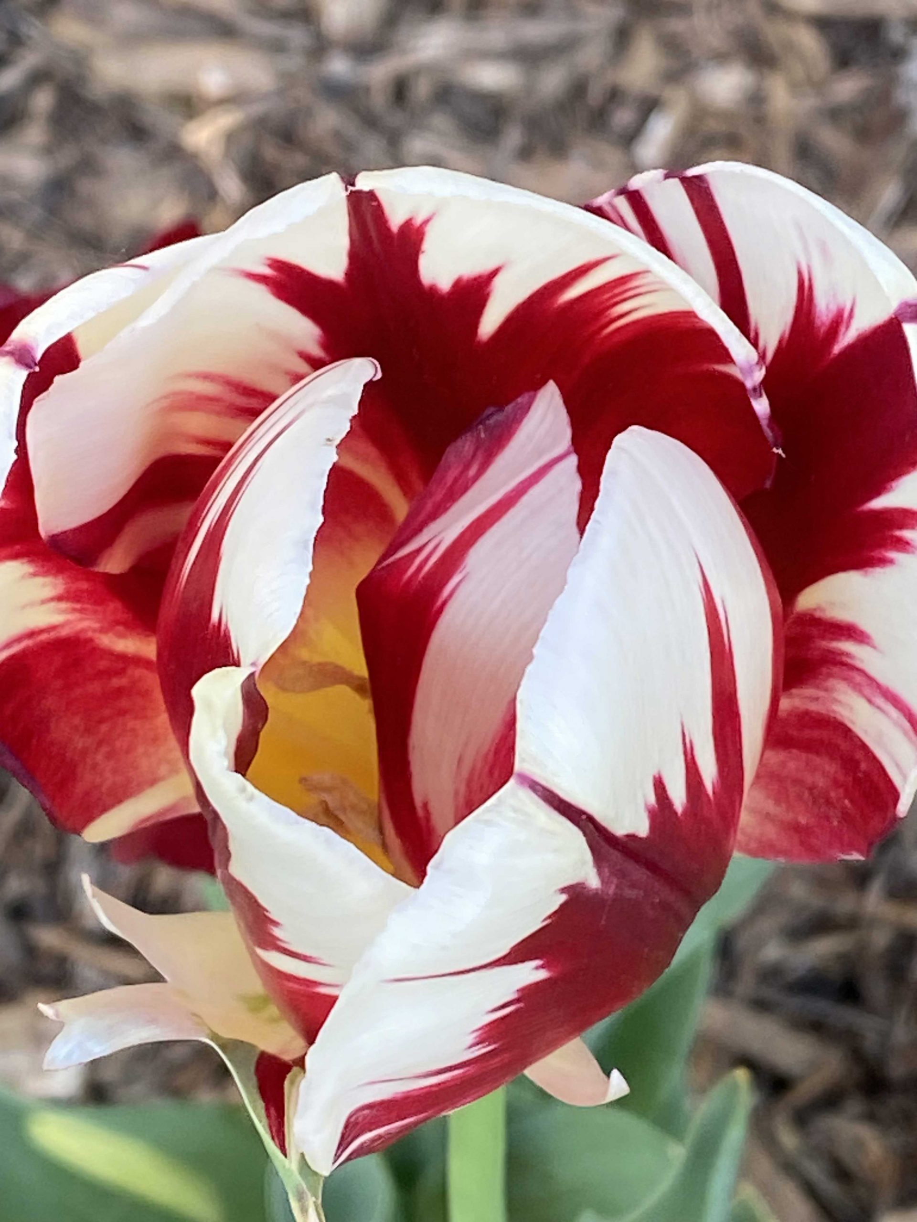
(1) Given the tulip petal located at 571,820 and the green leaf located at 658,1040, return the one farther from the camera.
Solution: the green leaf
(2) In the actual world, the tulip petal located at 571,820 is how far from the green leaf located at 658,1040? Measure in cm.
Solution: 14.9 cm
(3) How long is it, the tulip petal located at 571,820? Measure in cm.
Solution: 6.3 cm
